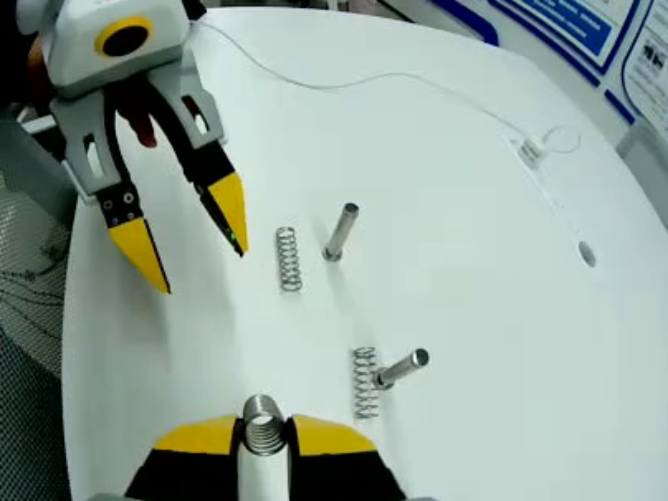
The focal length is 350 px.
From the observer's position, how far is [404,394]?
0.241 m

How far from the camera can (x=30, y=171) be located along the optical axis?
0.693 ft

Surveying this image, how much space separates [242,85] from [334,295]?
1.017 feet

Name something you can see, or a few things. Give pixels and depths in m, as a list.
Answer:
- pin [341, 230]: 0.259 m
- spring [260, 424]: 0.115 m

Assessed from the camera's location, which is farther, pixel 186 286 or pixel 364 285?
pixel 364 285

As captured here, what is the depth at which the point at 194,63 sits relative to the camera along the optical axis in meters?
0.174

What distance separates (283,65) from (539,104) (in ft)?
1.975

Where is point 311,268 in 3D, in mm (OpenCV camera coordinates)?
(-18, 15, 280)

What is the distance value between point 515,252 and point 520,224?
52mm

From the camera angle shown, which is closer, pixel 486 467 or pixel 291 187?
pixel 486 467

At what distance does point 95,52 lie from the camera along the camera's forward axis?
0.112 m

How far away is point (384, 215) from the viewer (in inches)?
13.09

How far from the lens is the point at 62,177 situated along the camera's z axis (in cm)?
24.7

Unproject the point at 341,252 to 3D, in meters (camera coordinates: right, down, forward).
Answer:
(0.006, 0.001, 0.288)

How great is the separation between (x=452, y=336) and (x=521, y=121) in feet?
1.635

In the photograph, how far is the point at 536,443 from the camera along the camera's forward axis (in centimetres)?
24.0

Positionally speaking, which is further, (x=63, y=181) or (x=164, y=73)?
(x=63, y=181)

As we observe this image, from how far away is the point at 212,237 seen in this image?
27.3 cm
